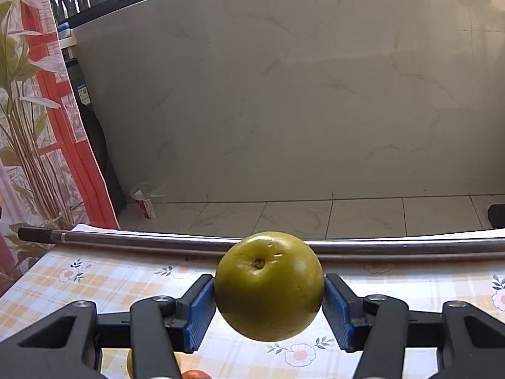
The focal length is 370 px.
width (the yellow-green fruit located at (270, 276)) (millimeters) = 39
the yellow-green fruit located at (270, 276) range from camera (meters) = 0.121
